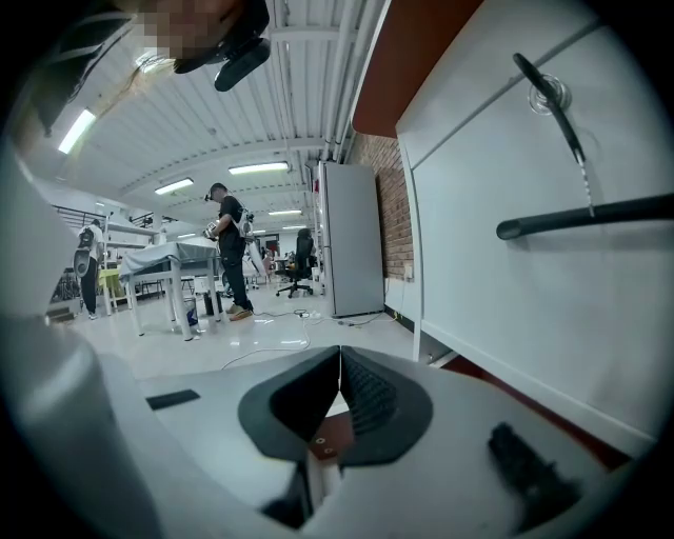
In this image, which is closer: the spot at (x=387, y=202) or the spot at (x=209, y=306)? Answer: The spot at (x=387, y=202).
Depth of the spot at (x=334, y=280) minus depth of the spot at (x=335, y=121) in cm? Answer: Around -36 cm.
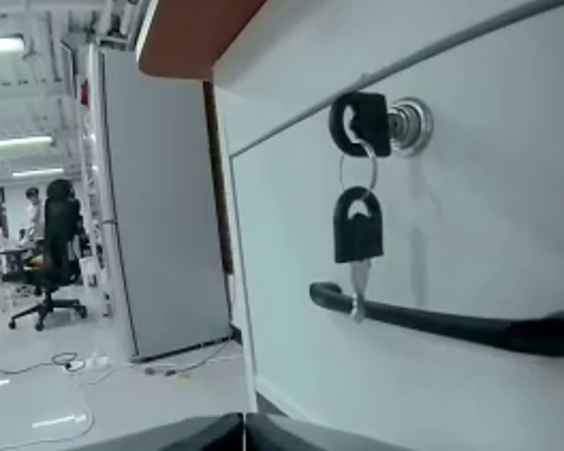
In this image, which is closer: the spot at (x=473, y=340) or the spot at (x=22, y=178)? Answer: The spot at (x=473, y=340).
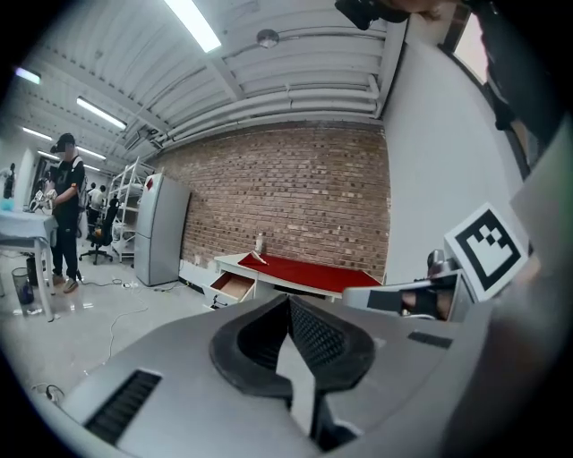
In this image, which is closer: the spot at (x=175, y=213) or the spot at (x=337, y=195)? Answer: The spot at (x=337, y=195).
